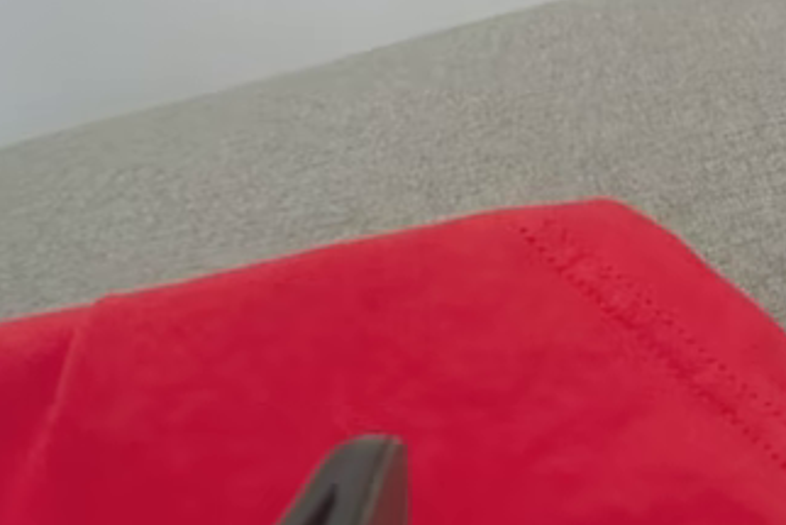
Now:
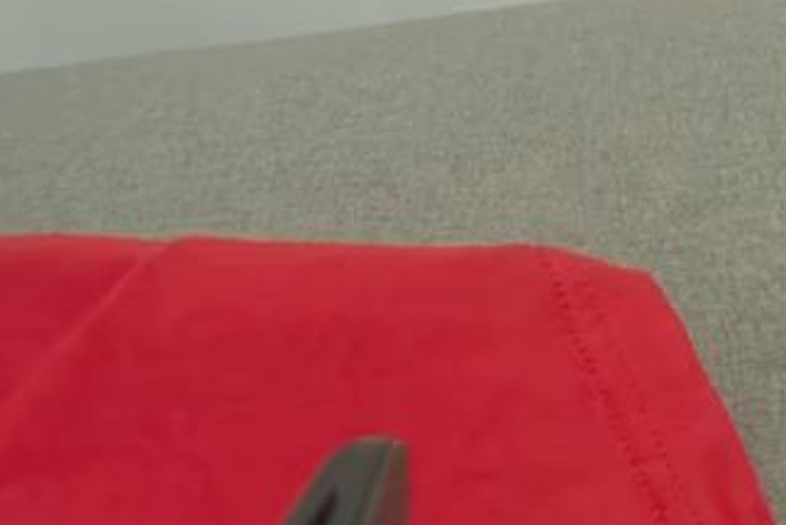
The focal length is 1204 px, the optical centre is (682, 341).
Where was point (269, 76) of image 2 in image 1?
[236, 124]
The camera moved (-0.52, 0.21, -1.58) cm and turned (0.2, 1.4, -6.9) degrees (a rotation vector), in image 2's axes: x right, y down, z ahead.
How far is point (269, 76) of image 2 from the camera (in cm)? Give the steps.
In image 1: (236, 124)
Lens distortion: small
Without the rotation = (236, 124) rotated by (-0.2, -1.4, 6.9) degrees = (232, 72)
Disparity in x = 232 − 269 = -37 px
Pixels from centre = 232 − 682 = -450 px
Depth = (focal length × move right − pixels from centre × move ahead) ÷ disparity = (1204 × (-0.52) − (-450) × (-1.58)) ÷ (-37) = (-626.08 − 711) ÷ (-37) = -1337.08 ÷ (-37) = 36.1 cm
